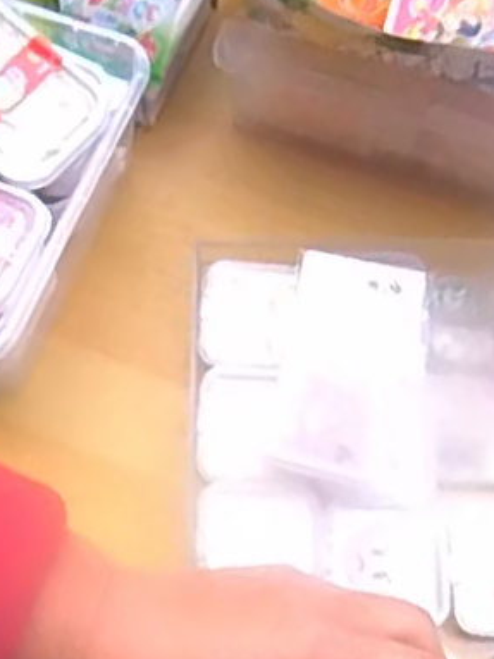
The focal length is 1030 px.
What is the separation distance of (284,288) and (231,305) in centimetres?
2.7

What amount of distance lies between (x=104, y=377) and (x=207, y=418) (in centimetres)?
5.8

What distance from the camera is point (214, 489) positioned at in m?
0.464

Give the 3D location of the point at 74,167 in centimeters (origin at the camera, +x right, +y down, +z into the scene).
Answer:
(-7.6, -7.1, 44.9)

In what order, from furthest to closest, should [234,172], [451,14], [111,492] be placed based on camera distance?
[234,172], [111,492], [451,14]

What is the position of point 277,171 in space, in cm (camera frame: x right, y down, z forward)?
(1.7, -8.5, 54.8)

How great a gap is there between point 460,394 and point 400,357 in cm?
3.5

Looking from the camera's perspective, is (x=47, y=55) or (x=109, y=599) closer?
(x=109, y=599)

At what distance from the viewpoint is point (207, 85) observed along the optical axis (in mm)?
548

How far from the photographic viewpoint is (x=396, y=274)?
49.4 centimetres

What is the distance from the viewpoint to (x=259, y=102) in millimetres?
545

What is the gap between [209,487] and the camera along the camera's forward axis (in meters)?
0.464

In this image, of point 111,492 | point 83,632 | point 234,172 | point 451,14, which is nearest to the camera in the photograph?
point 83,632

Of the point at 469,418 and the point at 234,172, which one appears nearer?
the point at 469,418

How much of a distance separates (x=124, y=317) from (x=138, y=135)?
0.345ft

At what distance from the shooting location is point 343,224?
53.7cm

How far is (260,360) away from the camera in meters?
0.483

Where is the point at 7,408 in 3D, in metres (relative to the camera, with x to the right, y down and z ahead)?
(-0.113, 0.037, 0.492)

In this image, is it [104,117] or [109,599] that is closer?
[109,599]

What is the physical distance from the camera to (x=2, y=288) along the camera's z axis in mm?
431

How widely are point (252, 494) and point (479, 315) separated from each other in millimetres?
148

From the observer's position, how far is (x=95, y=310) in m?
0.512

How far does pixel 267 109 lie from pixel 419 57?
12.5 cm
